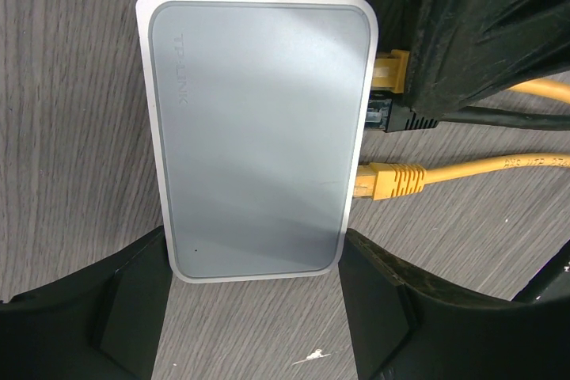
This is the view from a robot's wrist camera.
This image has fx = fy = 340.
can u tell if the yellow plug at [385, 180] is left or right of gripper right
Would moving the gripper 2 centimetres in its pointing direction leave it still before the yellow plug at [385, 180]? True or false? false
